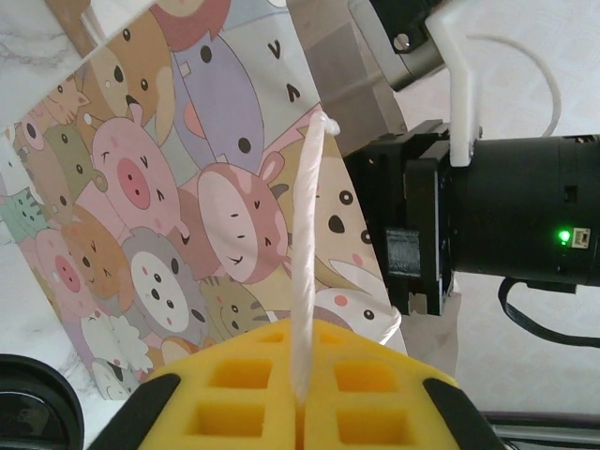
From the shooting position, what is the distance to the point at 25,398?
15.5 centimetres

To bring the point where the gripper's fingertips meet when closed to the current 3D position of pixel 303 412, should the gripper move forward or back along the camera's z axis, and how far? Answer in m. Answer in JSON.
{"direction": "back", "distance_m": 0.038}

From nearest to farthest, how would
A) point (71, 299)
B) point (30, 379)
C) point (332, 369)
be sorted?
point (332, 369) → point (30, 379) → point (71, 299)

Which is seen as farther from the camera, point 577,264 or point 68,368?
point 68,368

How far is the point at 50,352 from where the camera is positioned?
0.892ft

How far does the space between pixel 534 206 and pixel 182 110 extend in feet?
0.436

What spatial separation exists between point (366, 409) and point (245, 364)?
0.025m

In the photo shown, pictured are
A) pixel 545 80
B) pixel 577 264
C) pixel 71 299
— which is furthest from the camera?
pixel 545 80

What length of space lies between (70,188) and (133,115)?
3.10 inches

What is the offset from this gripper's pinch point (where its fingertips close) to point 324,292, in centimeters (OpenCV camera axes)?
(0.9, -0.3, 4.6)

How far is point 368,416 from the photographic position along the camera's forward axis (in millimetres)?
58

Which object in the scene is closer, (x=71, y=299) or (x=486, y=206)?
(x=486, y=206)

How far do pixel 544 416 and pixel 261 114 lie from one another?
73.7 centimetres

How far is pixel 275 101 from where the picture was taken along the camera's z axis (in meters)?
0.122

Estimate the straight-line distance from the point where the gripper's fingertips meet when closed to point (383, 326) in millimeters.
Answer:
53

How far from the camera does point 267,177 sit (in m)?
0.134

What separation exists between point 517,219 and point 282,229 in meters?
0.083

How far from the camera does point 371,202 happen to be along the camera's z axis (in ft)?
0.493

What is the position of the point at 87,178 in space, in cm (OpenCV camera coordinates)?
(-11.2, -2.4, 19.3)

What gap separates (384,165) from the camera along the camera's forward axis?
143 millimetres

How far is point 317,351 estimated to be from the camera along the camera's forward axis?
0.073 metres

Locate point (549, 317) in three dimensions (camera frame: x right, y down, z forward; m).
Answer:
(0.375, 0.140, 0.542)

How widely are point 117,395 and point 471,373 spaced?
1.911 feet

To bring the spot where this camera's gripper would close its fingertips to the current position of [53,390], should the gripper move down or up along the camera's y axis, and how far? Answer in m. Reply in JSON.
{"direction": "down", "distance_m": 0.047}

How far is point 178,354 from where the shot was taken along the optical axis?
213mm

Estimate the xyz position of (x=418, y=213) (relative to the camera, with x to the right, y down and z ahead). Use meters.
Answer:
(0.040, -0.003, 0.121)
